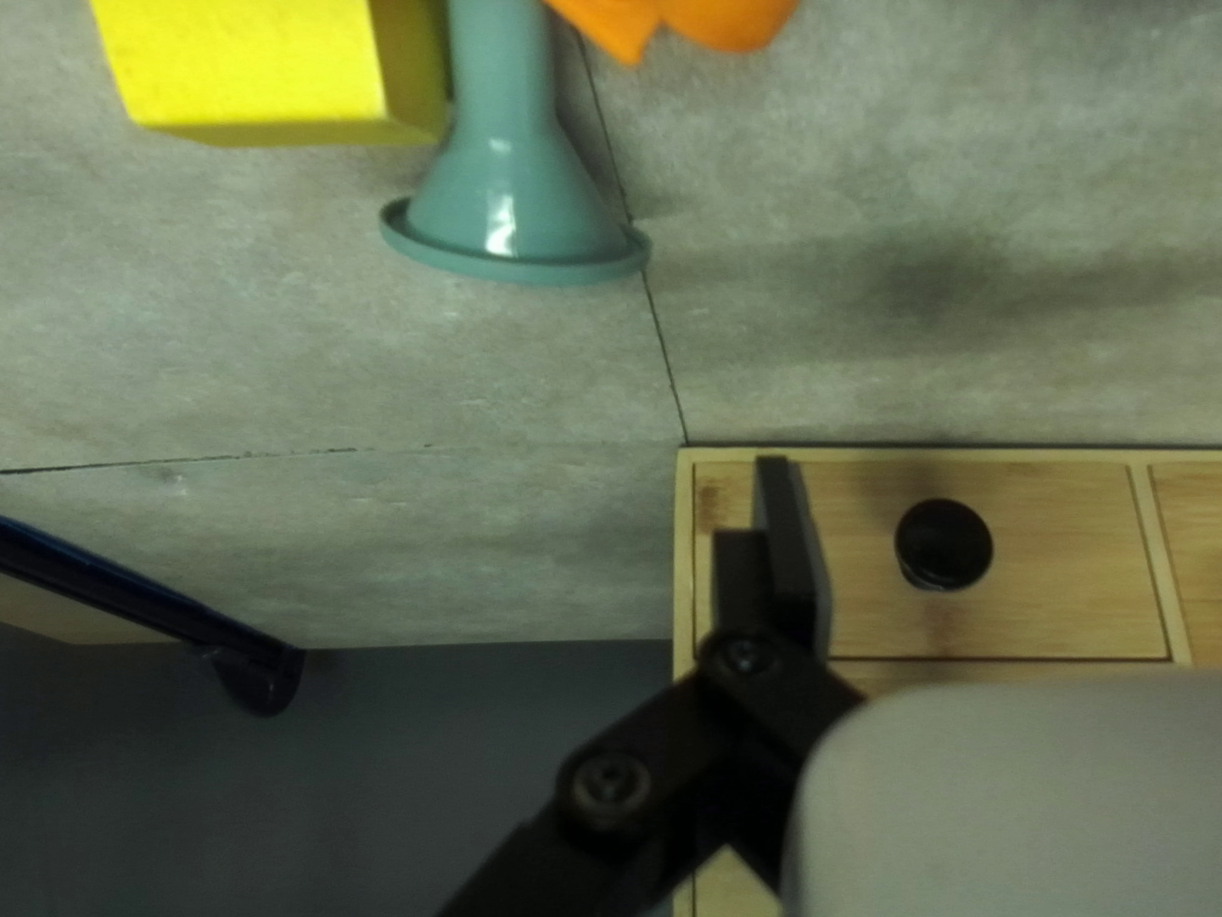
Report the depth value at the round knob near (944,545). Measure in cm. 28.7 cm
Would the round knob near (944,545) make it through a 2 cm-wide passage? no
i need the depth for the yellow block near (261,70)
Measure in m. 0.130 m
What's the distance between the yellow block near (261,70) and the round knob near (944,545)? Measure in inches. 9.0 in
